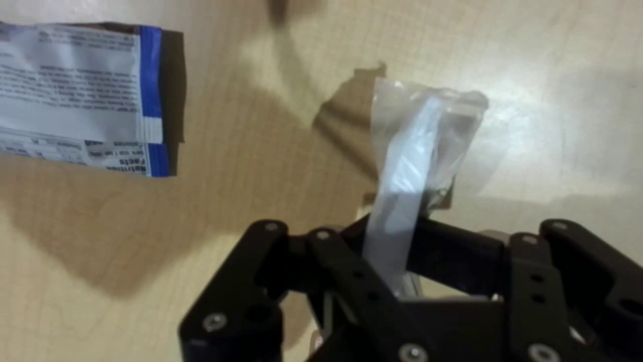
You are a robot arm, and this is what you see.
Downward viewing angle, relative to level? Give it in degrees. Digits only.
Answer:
72
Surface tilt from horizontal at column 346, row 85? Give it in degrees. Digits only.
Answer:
0
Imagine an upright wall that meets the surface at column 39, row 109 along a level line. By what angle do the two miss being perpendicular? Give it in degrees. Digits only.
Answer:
6
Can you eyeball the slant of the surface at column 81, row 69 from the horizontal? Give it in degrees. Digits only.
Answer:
17
